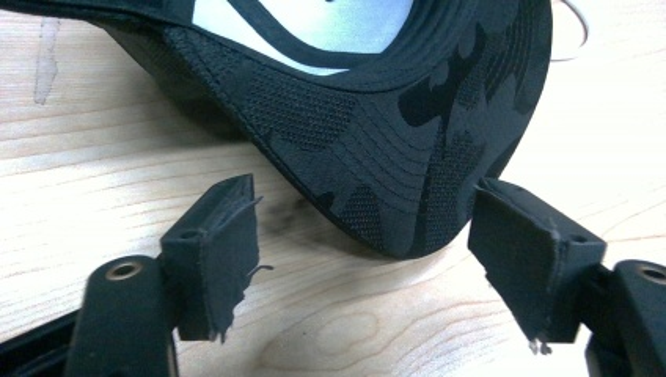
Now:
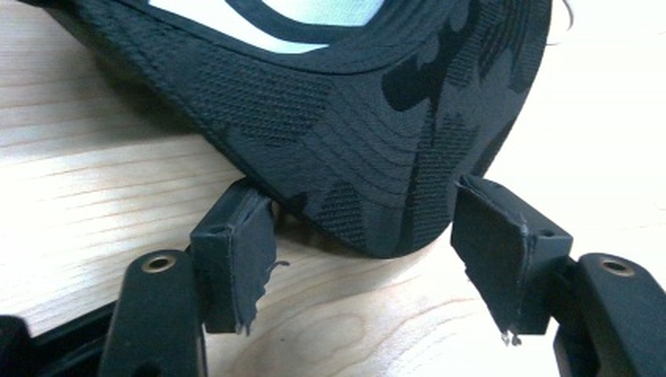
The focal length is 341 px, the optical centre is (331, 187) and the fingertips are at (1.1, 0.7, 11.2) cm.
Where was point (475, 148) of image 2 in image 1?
[482, 163]
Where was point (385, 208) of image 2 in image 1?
[401, 212]
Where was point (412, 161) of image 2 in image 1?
[425, 171]
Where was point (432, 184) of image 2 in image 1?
[443, 194]
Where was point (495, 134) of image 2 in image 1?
[502, 151]
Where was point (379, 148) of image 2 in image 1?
[396, 158]
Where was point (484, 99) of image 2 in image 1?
[490, 119]
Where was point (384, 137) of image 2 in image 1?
[400, 149]
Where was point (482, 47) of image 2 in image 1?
[488, 72]
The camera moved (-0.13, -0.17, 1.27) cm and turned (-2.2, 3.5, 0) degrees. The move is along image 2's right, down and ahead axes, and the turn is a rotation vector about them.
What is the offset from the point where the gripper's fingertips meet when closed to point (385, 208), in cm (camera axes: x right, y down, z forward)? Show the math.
Same point in image 1: (401, 212)
Lens distortion: small
Corrected for the turn = (401, 212) rotated by (2.2, -3.5, 0) degrees = (379, 199)
Disparity in y = 199 - 208 = -9 px, too small to triangulate
Depth by eye ~ 12.4 cm
Right of the camera = (x - centre x) * depth / focal length = (385 - 331) * 12.4 / 341 = 2.0 cm
Down from the camera = (y - centre y) * depth / focal length = (208 - 187) * 12.4 / 341 = 0.8 cm
From the fingertips = (right, down, depth) - fingertips = (2.0, 0.8, 12.4) - (1.1, 0.7, 11.2) = (0.9, 0.1, 1.2) cm
Between the fingers? maybe
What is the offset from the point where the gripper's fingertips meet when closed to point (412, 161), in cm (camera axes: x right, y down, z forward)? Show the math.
Same point in image 1: (425, 171)
Lens distortion: small
Corrected for the turn = (425, 171) rotated by (2.2, -3.5, 0) degrees = (403, 158)
Disparity in x = 403 - 412 = -9 px, too small to triangulate
Depth by eye ~ 12.6 cm
Right of the camera = (x - centre x) * depth / focal length = (412 - 331) * 12.6 / 341 = 3.0 cm
Down from the camera = (y - centre y) * depth / focal length = (161 - 187) * 12.6 / 341 = -1.0 cm
From the fingertips = (right, down, depth) - fingertips = (3.0, -1.0, 12.6) - (1.1, 0.7, 11.2) = (1.9, -1.7, 1.4) cm
Between the fingers? no
